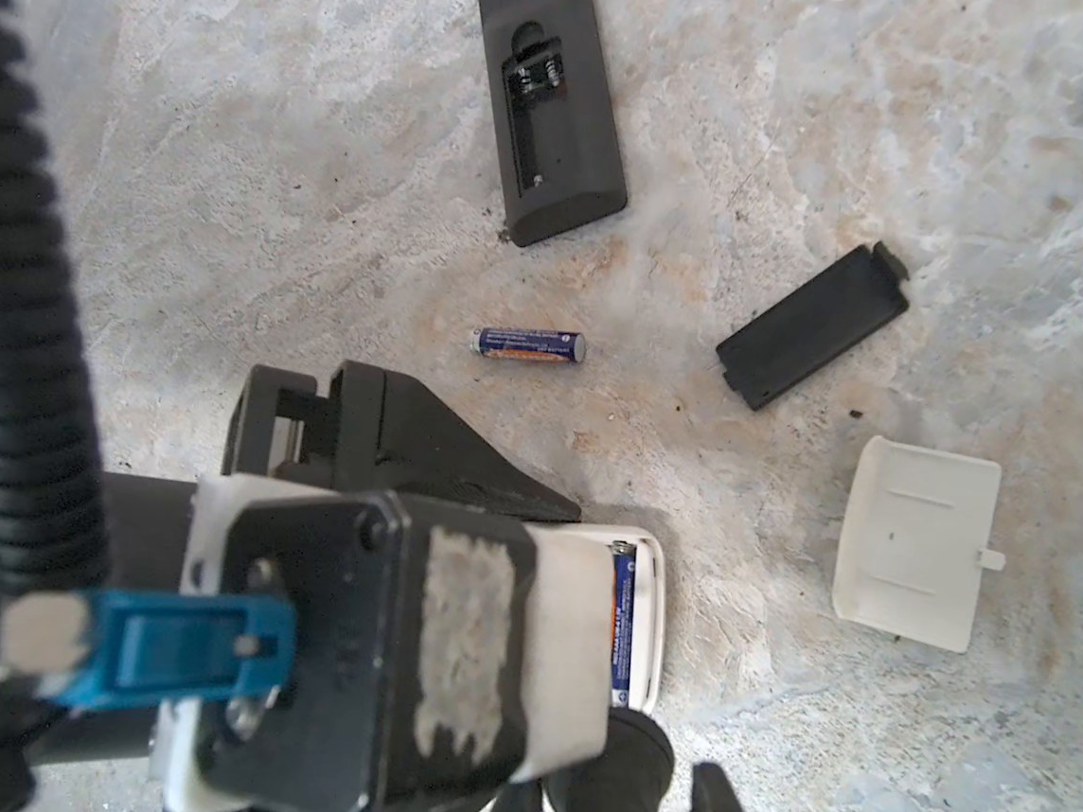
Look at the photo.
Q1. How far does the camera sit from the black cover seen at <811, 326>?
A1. 19.6 centimeters

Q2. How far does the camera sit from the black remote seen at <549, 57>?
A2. 23.2 centimeters

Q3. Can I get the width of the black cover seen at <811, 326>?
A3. 2.4 centimeters

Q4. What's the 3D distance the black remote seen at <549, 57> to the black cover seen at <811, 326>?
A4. 13.4 centimeters

